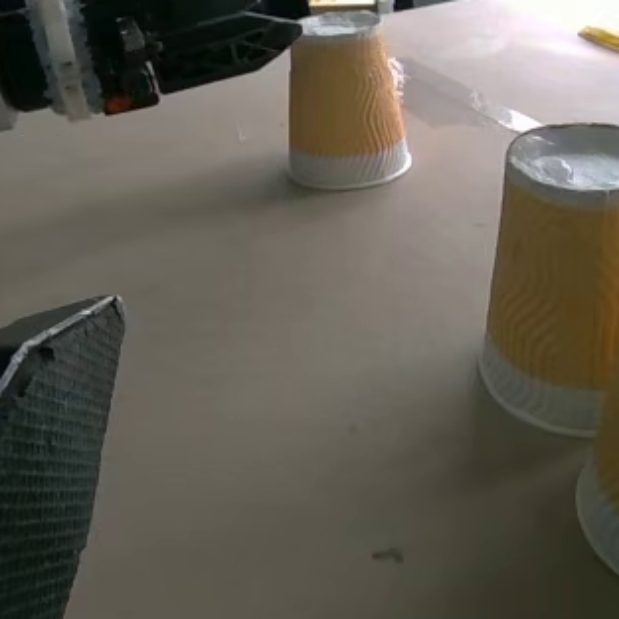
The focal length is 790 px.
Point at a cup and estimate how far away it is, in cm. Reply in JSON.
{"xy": [588, 186], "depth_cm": 23.4}
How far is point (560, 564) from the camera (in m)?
0.219
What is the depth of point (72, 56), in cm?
36.0
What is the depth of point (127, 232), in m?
0.427
